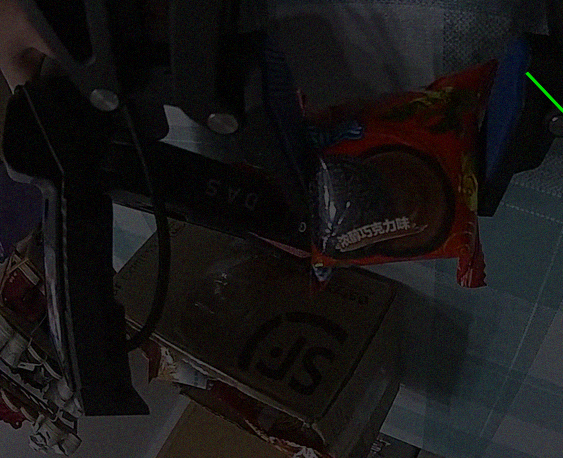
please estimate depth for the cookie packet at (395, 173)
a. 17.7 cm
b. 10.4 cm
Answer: b. 10.4 cm
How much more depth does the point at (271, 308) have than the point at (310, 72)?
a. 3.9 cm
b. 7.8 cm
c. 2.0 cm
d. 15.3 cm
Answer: b. 7.8 cm
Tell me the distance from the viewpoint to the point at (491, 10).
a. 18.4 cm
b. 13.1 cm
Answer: b. 13.1 cm
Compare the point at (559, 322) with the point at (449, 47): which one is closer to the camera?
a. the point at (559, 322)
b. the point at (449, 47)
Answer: b. the point at (449, 47)
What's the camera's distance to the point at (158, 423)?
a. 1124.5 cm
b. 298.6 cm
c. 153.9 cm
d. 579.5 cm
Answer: b. 298.6 cm
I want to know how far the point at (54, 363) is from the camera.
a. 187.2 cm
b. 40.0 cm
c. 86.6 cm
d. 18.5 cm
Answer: a. 187.2 cm
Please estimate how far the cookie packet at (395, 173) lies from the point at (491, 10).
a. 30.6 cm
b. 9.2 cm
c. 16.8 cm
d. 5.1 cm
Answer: b. 9.2 cm
